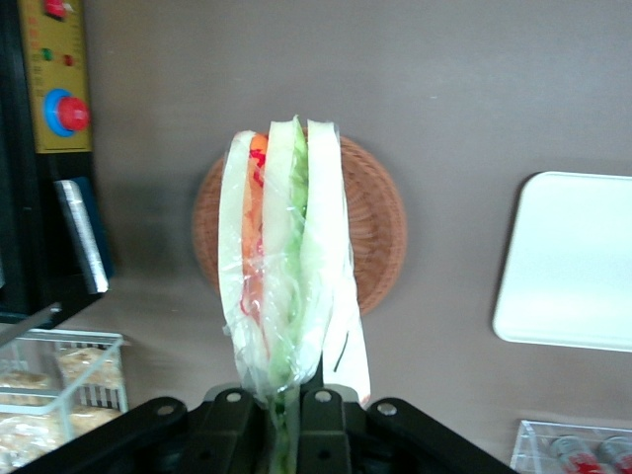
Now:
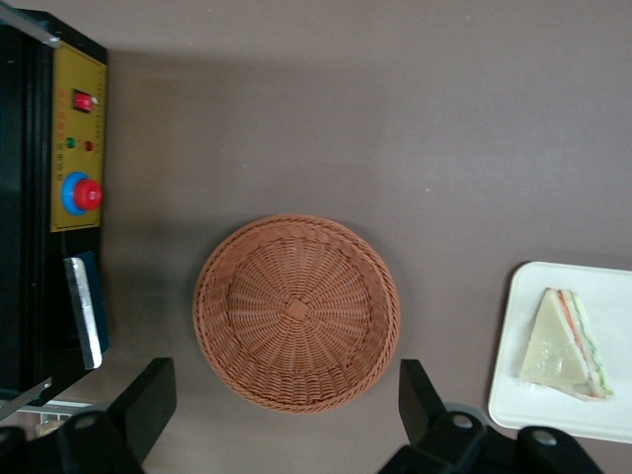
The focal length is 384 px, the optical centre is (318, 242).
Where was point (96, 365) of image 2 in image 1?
[100, 290]
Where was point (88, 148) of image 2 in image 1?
[68, 63]
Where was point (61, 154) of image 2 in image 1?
[38, 67]
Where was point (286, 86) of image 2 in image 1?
out of view
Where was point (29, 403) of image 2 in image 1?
[40, 326]
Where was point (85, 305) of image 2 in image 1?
[82, 229]
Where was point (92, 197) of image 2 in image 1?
[78, 116]
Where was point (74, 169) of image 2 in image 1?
[55, 85]
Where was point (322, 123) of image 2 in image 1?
[319, 26]
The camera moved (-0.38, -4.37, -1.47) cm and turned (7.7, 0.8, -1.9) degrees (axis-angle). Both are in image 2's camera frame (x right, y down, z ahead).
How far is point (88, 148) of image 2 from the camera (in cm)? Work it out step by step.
Match in image 1: (68, 63)
Lens distortion: small
Corrected for the turn = (68, 63) rotated by (-7.7, -0.8, 1.9) degrees = (79, 113)
Shift in y = 113 - 148 = -35 px
Pixels from centre = 113 - 242 = -129 px
Depth = (focal length * move down - pixels from centre * move ahead) / shift = (384 * (-4.37) - (-129) * (-1.47)) / (-35) = (-1678.08 - 189.63) / (-35) = -1867.71 / (-35) = 53.4 cm
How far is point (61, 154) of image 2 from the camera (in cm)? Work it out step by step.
Match in image 1: (38, 67)
Lens distortion: small
Corrected for the turn = (38, 67) rotated by (-7.7, -0.8, 1.9) degrees = (49, 116)
Shift in y = 116 - 154 = -38 px
Pixels from centre = 116 - 242 = -126 px
Depth = (focal length * move down - pixels from centre * move ahead) / shift = (384 * (-4.37) - (-126) * (-1.47)) / (-38) = (-1678.08 - 185.22) / (-38) = -1863.3 / (-38) = 49.0 cm
